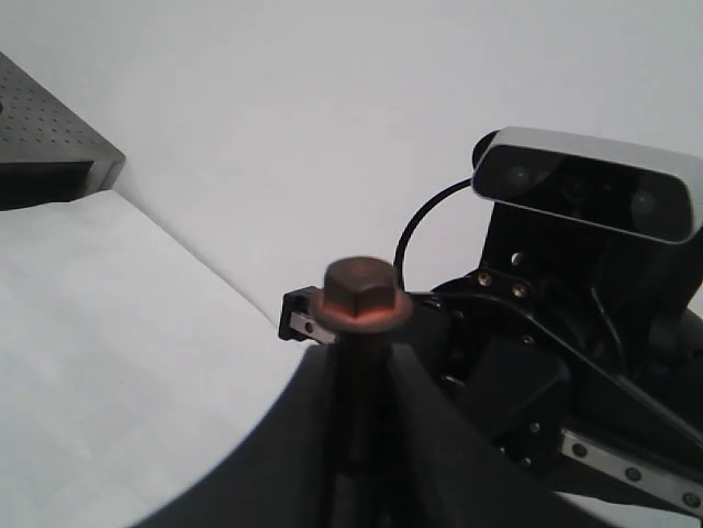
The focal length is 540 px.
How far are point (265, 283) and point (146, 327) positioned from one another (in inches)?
7.27

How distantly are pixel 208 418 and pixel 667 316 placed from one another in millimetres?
469

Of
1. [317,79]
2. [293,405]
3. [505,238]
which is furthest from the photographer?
[317,79]

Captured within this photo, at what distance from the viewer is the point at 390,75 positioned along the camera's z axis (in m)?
0.647

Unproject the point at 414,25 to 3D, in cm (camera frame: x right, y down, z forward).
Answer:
(7.2, -24.6, 62.5)

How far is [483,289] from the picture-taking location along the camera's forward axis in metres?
0.202

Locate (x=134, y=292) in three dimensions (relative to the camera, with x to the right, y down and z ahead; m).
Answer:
(-0.262, 0.062, 0.657)

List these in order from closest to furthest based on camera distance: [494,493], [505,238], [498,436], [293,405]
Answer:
[494,493], [293,405], [498,436], [505,238]

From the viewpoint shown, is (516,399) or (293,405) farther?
(516,399)

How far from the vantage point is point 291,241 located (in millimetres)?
737

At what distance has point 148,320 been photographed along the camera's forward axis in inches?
24.94

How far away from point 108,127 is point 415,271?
0.483m

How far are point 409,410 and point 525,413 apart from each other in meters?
0.091

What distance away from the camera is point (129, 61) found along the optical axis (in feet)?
2.449

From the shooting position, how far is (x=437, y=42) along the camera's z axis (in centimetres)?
62.2

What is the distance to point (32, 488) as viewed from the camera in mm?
402

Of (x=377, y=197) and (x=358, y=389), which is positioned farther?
(x=377, y=197)

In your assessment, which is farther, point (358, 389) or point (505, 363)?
point (505, 363)

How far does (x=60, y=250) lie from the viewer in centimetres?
64.1

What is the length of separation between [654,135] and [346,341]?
0.587 metres

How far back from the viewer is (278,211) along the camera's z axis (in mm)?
733

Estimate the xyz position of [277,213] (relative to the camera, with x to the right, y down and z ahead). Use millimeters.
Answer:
(-102, -36, 735)

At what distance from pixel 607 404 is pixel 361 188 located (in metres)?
0.534
